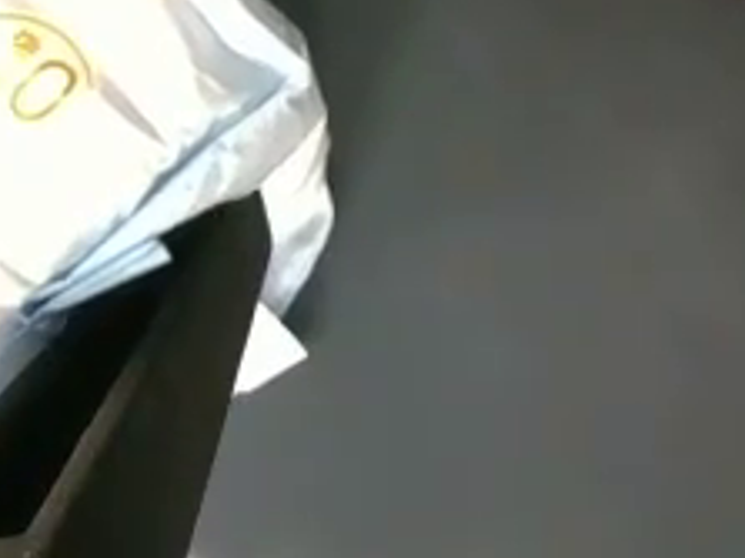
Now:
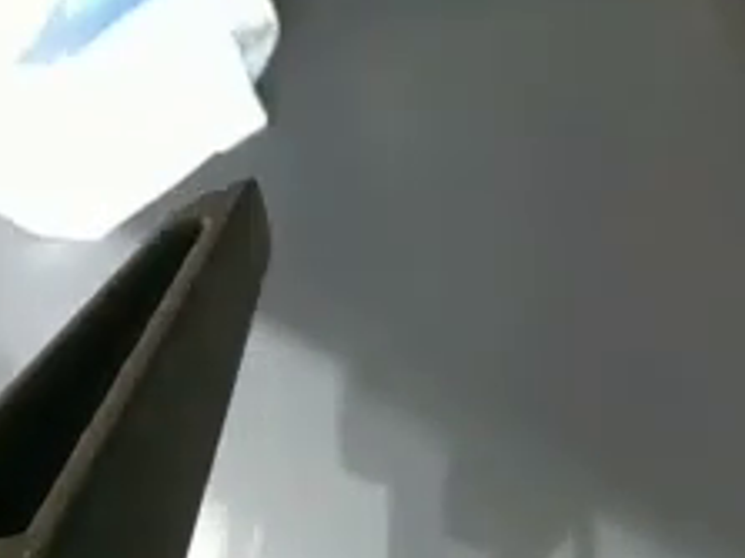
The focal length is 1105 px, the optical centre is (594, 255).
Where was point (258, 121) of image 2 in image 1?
[297, 355]
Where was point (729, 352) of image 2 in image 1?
out of view
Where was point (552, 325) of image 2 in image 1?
out of view
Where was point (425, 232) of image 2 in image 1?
[507, 504]
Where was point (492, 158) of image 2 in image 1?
[603, 397]
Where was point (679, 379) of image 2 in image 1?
out of view
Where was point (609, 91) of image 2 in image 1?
out of view
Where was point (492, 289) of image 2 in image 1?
out of view
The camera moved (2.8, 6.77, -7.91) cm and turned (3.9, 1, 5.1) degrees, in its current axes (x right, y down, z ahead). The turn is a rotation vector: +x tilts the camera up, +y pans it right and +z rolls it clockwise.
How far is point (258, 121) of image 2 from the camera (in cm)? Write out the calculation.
In image 1: (297, 355)
Lens distortion: small
With the camera's turn undone = (297, 355) rotated by (-3.9, -1, -5.1) degrees = (287, 459)
Disparity in y = 459 - 121 = 338 px
Pixels from centre = 459 - 255 = 204 px
Depth = (focal length * move down - pixels from centre * move ahead) / disparity = (1105 * 6.77 - 204 * (-7.91)) / 338 = (7480.85 - (-1613.64)) / 338 = 9094.49 / 338 = 26.9 cm
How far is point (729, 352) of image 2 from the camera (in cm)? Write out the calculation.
In image 1: out of view, so can't triangulate
Depth by eye: about 29.8 cm
